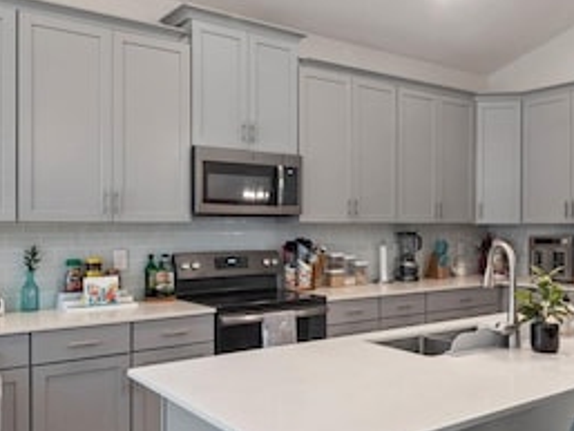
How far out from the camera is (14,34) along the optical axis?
10.7ft

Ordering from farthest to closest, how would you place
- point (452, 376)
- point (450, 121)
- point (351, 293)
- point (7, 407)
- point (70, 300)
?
point (450, 121) > point (351, 293) > point (70, 300) > point (7, 407) > point (452, 376)

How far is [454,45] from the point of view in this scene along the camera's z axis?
508cm

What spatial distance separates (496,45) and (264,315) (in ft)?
10.7

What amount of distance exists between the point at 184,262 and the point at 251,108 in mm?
1050

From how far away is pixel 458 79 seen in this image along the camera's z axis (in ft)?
18.3

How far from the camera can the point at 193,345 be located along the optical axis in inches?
132

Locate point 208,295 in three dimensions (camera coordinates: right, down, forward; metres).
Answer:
(-0.46, 0.51, 3.95)

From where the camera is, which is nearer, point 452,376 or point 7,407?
point 452,376

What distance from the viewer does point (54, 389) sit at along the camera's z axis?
3.01 meters

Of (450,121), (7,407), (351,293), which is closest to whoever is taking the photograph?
(7,407)

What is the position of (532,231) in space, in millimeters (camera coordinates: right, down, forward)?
(2201, 142, 5182)

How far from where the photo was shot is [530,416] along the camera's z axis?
73.3 inches

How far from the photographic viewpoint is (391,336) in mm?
2298

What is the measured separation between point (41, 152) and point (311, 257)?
191 centimetres

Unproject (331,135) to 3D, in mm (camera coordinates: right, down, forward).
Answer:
(350, -569, 4392)

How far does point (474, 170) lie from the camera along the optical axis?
5169mm

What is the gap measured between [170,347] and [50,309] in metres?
0.76

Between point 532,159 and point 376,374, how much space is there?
3.82 metres

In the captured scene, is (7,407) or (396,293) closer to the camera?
(7,407)

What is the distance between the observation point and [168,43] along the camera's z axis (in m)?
3.66

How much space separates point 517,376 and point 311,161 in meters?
2.81
